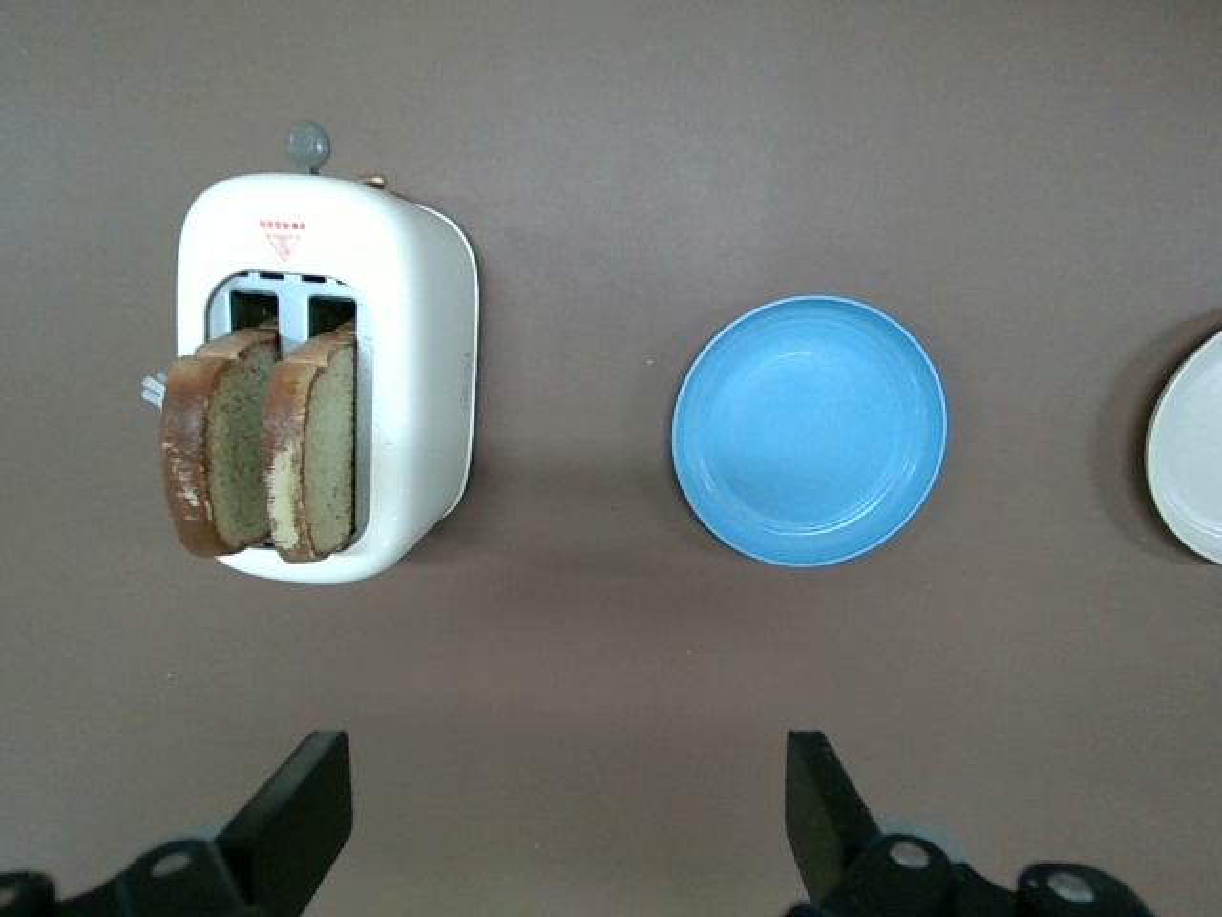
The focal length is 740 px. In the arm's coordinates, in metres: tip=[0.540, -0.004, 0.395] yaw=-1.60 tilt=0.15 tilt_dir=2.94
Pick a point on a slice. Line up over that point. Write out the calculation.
Slice: at (214, 386)
Where the gripper would land: (617, 424)
Error right in the picture ≈ -0.177 m
Error up in the picture ≈ 0.059 m
Picture right, in the arm's axes = (cos(yaw), sin(yaw)) = (cos(-1.60), sin(-1.60)) = (-0.029, -1.000)
Picture up, in the arm's axes = (-sin(yaw), cos(yaw)) = (1.000, -0.029)
Move = error right × picture right + error up × picture up = -0.177 × (-0.029, -1.000) + 0.059 × (1.000, -0.029) = (0.064, 0.175) m
Target = tip + move = (0.540, -0.004) + (0.064, 0.175) = (0.604, 0.171) m
Length of the move = √(0.064² + 0.175²) = 0.186 m
Lined up already (within 0.02 m)? 0.186 ≥ 0.02, so no
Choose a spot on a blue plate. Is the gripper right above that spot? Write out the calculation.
Blue plate: at (808, 438)
Where the gripper would land: (617, 424)
Error right in the picture ≈ 0.142 m
Error up in the picture ≈ -0.012 m
Picture right, in the arm's axes = (cos(yaw), sin(yaw)) = (cos(-1.60), sin(-1.60)) = (-0.029, -1.000)
Picture up, in the arm's axes = (-sin(yaw), cos(yaw)) = (1.000, -0.029)
Move = error right × picture right + error up × picture up = 0.142 × (-0.029, -1.000) + (-0.012) × (1.000, -0.029) = (-0.016, -0.142) m
Target = tip + move = (0.540, -0.004) + (-0.016, -0.142) = (0.524, -0.146) m
Length of the move = √((-0.016)² + (-0.142)²) = 0.143 m
Lined up (within 0.02 m)? 0.143 ≥ 0.02, so no
